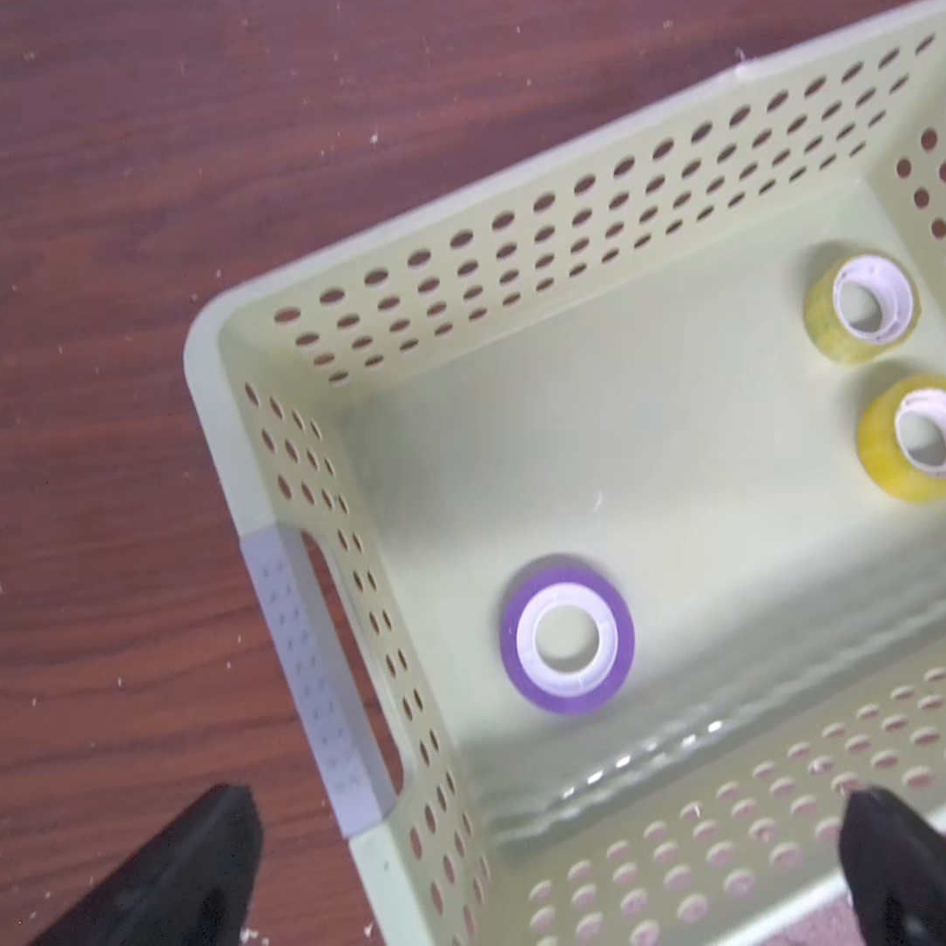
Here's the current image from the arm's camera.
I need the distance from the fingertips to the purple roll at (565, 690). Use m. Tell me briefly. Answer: About 0.141 meters.
